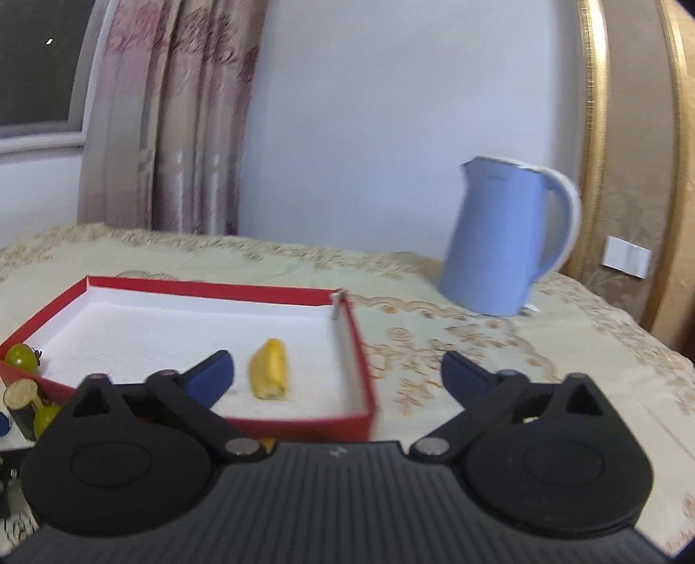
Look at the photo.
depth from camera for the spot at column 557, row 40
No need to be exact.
Roughly 66 centimetres.

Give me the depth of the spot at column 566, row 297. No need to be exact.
Roughly 56 centimetres.

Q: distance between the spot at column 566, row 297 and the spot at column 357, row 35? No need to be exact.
Roughly 112 centimetres.

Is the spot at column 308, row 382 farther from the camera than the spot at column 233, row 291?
No.

